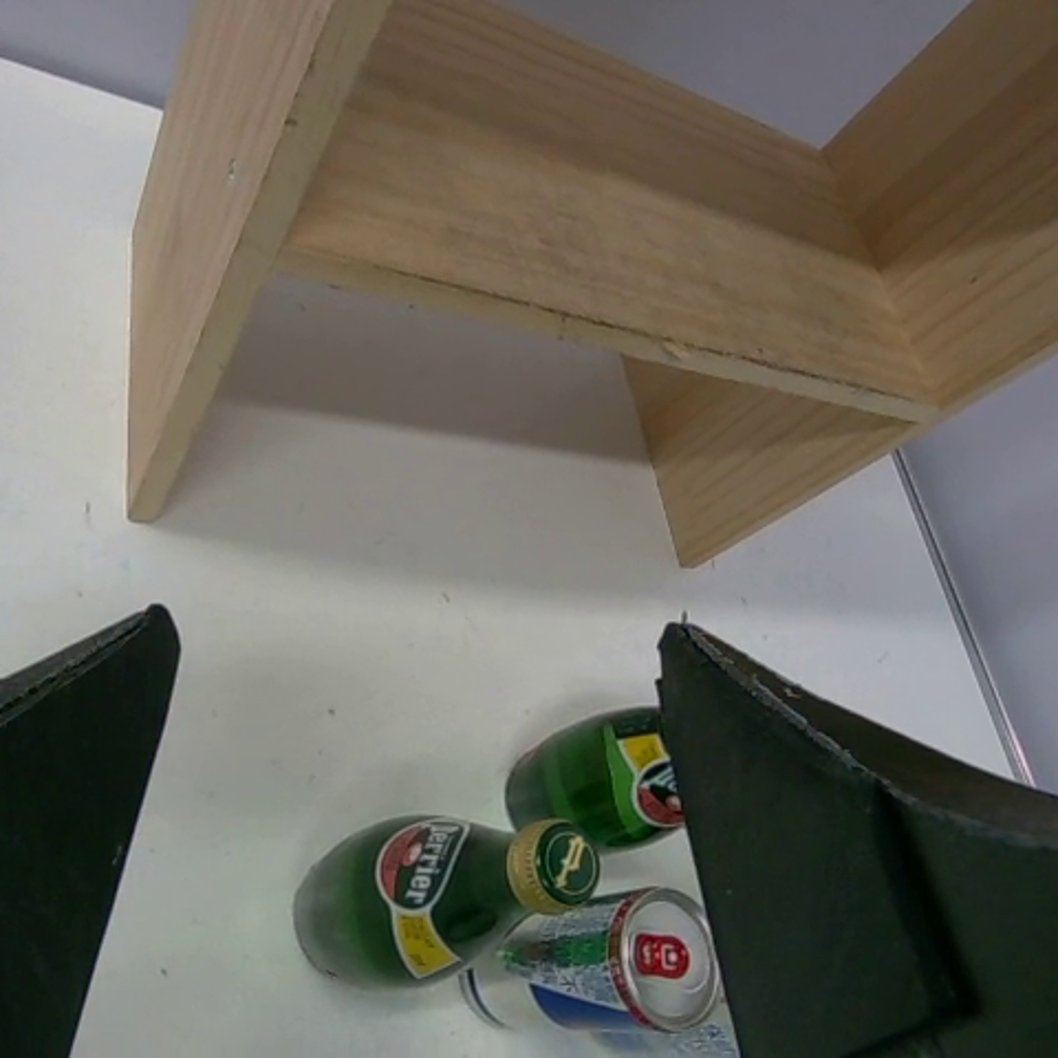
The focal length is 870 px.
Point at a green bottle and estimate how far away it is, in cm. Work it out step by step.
Location: (415, 893)
Edge pixels: (406, 816), (476, 956)
Span in the image = √((476 − 406)² + (956 − 816)²) = 157 px
True span ≈ 5.9 cm
Distance = focal length × true span / span in the image = 870 × 5.9 / 157 = 32.7 cm
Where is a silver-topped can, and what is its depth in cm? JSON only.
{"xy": [624, 964], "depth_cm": 32.7}
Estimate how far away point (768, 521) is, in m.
0.570
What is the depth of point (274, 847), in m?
0.412
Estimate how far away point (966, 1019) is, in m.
0.065
